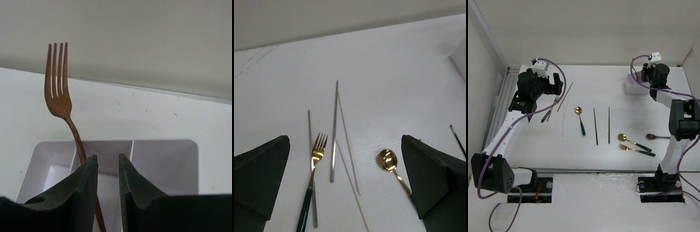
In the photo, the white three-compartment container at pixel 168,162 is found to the right of the gripper.
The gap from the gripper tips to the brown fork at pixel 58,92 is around 0.071 m.
